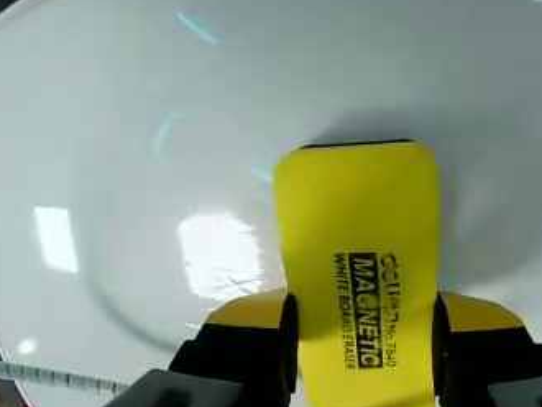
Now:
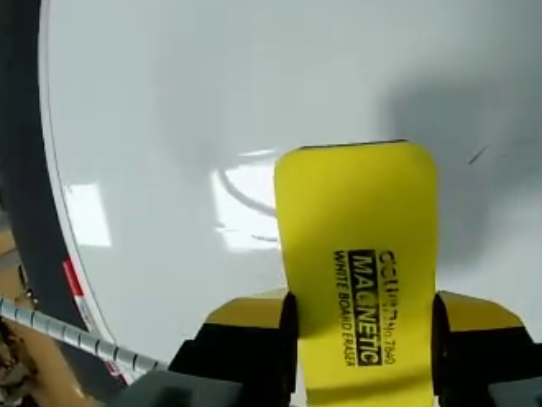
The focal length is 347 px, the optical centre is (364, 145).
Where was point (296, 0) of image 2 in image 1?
[146, 354]
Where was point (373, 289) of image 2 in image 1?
moved
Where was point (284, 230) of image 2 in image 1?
moved
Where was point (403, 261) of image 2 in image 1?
moved
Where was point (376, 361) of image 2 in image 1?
moved
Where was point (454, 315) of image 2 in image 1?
on the gripper
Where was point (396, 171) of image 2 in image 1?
moved
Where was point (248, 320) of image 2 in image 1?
on the gripper
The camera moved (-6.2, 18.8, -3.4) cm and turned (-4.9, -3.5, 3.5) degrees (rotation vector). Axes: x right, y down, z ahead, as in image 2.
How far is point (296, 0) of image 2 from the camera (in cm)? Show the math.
Match in image 1: (146, 354)
Lens distortion: too large to triangulate
Depth by eye ≈ 18.3 cm
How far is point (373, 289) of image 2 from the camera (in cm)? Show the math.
Match in image 1: it moved, so can't triangulate
Depth by eye ≈ 9.5 cm
